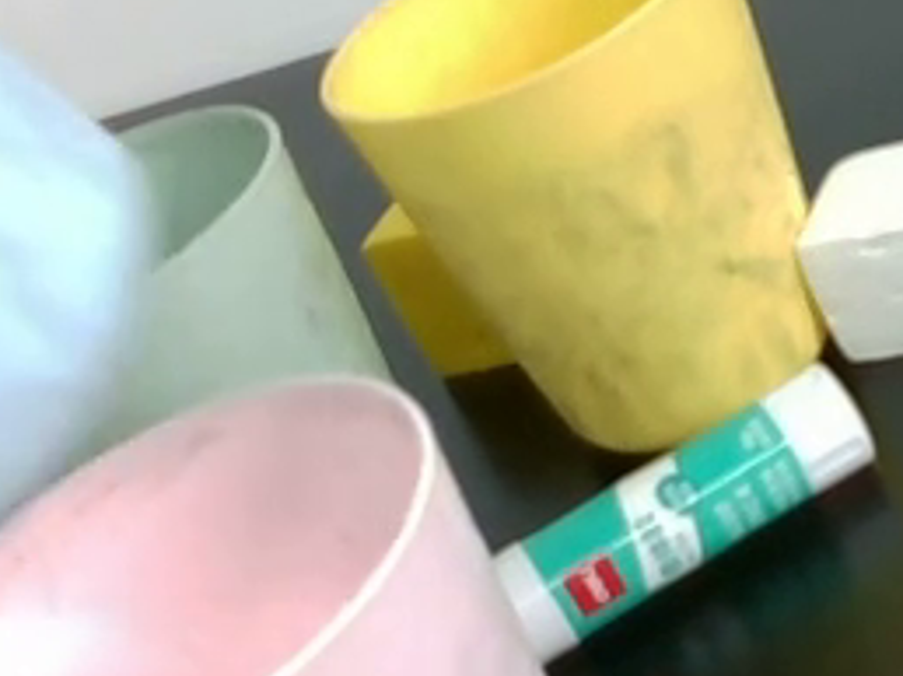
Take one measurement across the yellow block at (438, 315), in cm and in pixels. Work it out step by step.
Physical span ≈ 3.8 cm
Opposite edges: (372, 230), (482, 371)
Span in pixels = sqrt((482 - 372)^2 + (371 - 230)^2) = 179 px
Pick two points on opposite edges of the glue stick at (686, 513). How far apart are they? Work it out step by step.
Physical span ≈ 1.9 cm
Opposite edges: (654, 460), (712, 556)
Span in pixels = sqrt((712 - 654)^2 + (556 - 460)^2) = 112 px
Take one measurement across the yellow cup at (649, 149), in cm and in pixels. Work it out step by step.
Physical span ≈ 6.5 cm
Opposite edges: (454, 272), (769, 75)
Span in pixels = sqrt((769 - 454)^2 + (272 - 75)^2) = 372 px
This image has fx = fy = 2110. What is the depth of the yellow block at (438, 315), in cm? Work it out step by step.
Depth = focal length * physical span / span in pixels = 2110 * 3.8 / 179 = 44.8 cm
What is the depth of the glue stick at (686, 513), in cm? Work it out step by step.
Depth = focal length * physical span / span in pixels = 2110 * 1.9 / 112 = 35.8 cm
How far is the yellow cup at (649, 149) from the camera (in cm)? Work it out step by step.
Depth = focal length * physical span / span in pixels = 2110 * 6.5 / 372 = 36.9 cm
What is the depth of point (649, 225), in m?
0.356
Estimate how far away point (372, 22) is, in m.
0.392
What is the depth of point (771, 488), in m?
0.353
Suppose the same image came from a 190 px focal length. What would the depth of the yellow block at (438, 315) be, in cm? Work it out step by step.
Depth = focal length * physical span / span in pixels = 190 * 3.8 / 179 = 4.0 cm
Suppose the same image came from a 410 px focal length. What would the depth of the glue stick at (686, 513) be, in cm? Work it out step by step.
Depth = focal length * physical span / span in pixels = 410 * 1.9 / 112 = 7.0 cm
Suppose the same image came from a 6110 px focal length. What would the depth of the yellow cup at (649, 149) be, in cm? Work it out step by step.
Depth = focal length * physical span / span in pixels = 6110 * 6.5 / 372 = 106.8 cm
